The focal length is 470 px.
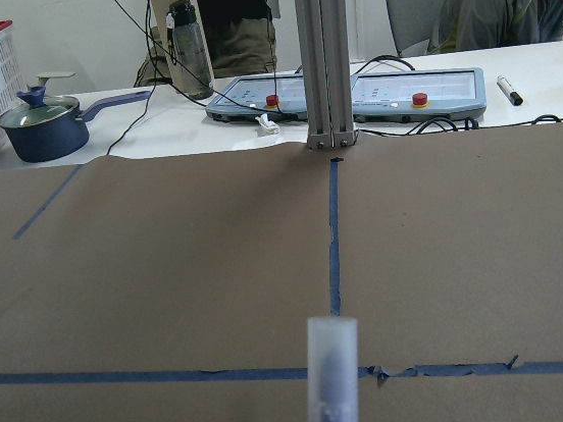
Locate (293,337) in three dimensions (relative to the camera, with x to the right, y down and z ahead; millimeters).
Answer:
(10, 108, 400)

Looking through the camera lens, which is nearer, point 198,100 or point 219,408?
point 219,408

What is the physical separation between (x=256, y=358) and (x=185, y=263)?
0.519 feet

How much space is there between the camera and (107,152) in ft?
3.41

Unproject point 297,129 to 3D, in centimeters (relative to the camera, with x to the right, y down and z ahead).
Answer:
(3.3, -17.0, 98.9)

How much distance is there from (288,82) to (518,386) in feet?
3.12

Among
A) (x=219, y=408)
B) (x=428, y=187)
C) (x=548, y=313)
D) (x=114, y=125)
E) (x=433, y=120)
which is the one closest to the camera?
(x=219, y=408)

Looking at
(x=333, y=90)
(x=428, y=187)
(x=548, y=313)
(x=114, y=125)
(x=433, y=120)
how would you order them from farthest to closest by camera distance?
(x=114, y=125) → (x=433, y=120) → (x=333, y=90) → (x=428, y=187) → (x=548, y=313)

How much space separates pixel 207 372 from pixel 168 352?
0.04 metres

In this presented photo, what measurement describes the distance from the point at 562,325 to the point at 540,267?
2.76 inches

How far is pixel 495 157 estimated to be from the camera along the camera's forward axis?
1.951 ft

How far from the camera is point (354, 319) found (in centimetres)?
40.6

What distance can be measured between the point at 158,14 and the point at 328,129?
75.2cm

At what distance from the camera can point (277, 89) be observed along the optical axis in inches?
44.44

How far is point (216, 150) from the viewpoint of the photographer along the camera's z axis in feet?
3.19

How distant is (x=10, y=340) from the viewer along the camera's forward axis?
0.45m

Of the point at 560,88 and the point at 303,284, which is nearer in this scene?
the point at 303,284

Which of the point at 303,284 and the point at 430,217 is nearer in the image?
the point at 303,284

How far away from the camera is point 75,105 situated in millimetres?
1054

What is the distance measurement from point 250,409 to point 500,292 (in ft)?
0.77

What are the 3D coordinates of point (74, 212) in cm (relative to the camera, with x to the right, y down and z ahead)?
(-27.4, 0.2, 63.2)

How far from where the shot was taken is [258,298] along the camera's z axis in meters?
0.45

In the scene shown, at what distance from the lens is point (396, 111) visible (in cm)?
93.7
